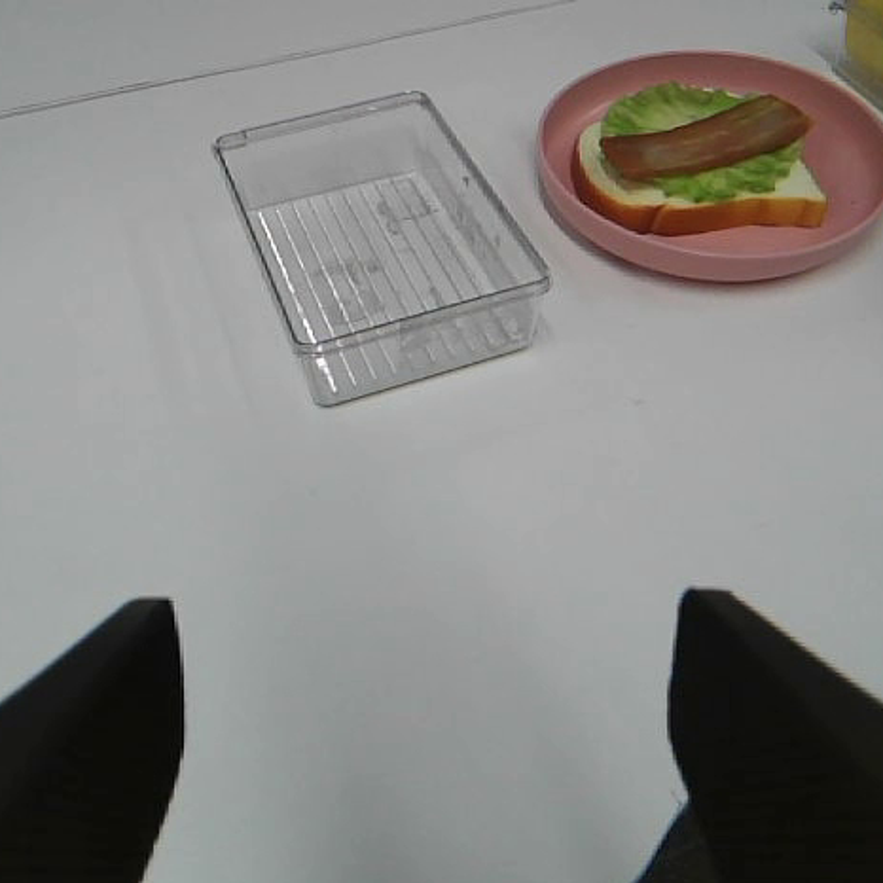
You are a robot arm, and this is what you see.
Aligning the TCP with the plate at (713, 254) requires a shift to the right.
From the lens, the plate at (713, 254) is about 0.503 m away.
